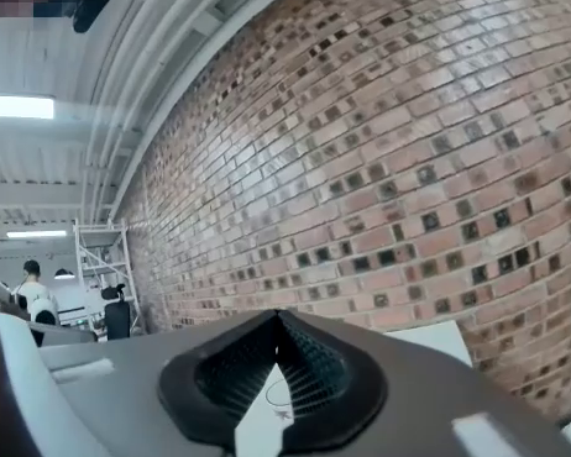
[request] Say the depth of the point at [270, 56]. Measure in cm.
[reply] The estimated depth of the point at [270, 56] from the camera is 65.8 cm.
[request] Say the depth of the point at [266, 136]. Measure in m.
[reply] Along the camera's viewing axis, the point at [266, 136] is 0.693 m out.
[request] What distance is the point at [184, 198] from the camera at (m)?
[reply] Seen from the camera, the point at [184, 198] lies at a depth of 1.050 m.
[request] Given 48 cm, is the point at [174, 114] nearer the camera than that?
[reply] nope
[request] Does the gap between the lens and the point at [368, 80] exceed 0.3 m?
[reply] yep
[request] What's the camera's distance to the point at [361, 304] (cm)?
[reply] From where the picture was taken, the point at [361, 304] is about 54.2 cm away.
